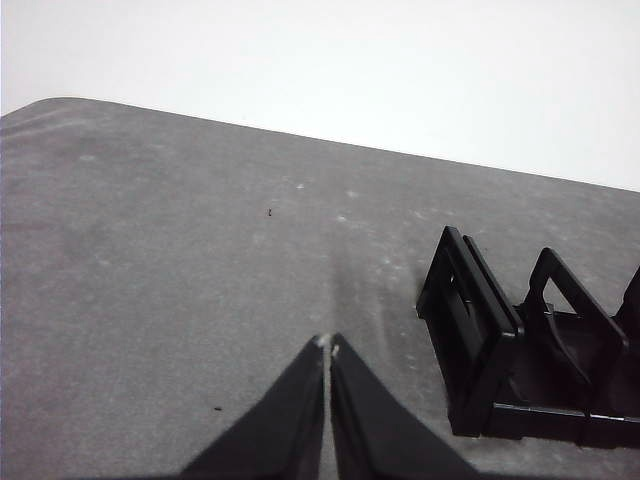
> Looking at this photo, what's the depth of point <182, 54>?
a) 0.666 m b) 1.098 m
a
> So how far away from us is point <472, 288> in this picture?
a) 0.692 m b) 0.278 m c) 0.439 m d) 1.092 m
b
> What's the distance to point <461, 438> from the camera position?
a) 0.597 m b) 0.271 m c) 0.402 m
b
